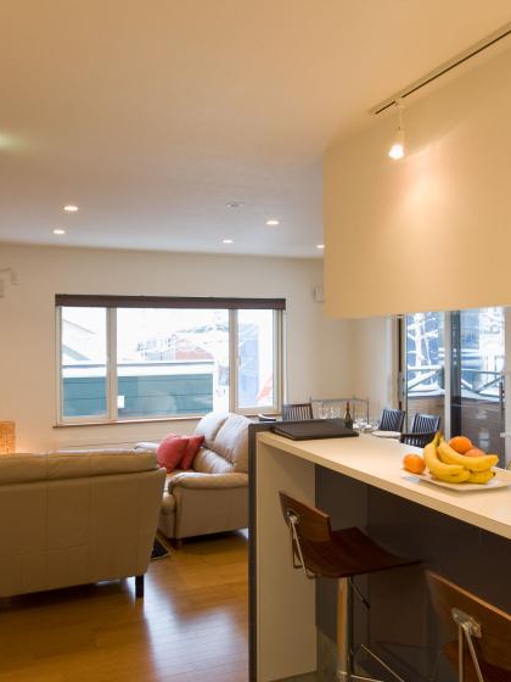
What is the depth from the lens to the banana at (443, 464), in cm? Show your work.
Opposite edges: (426, 444), (465, 483)
Real size across the line of sight: about 16.7 cm
Apparent size = sqrt((465 - 426)^2 + (483 - 444)^2) = 55 px
Focal length: about 570 px
Distance from the camera = focal length * real size / apparent size = 570 * 16.7 / 55 = 173.1 cm
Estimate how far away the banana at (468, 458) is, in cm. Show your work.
Opposite edges: (437, 448), (496, 467)
Real size across the line of sight: about 19.0 cm
Apparent size = sqrt((496 - 437)^2 + (467 - 448)^2) = 62 px
Distance from the camera = focal length * real size / apparent size = 570 * 19.0 / 62 = 174.7 cm
